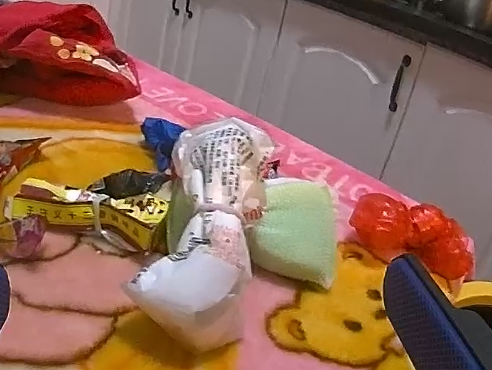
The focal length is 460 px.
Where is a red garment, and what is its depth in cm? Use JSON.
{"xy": [50, 59], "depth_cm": 49.4}
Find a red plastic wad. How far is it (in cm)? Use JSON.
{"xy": [413, 230], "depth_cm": 37.0}
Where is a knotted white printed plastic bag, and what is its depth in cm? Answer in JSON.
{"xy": [206, 241], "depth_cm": 26.1}
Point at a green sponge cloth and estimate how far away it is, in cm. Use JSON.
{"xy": [298, 230], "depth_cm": 33.6}
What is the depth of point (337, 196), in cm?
47.3
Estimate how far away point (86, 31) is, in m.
0.582
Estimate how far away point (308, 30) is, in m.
1.077
